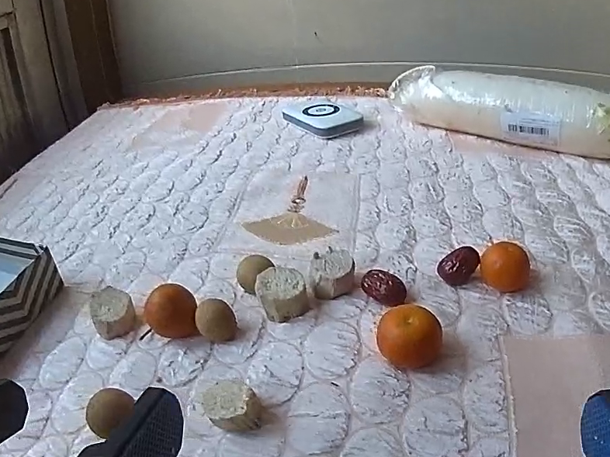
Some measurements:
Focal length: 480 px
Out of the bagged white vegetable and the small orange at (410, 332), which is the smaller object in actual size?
The small orange

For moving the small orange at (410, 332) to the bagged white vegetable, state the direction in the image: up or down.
Up

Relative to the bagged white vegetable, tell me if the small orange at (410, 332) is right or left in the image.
Left

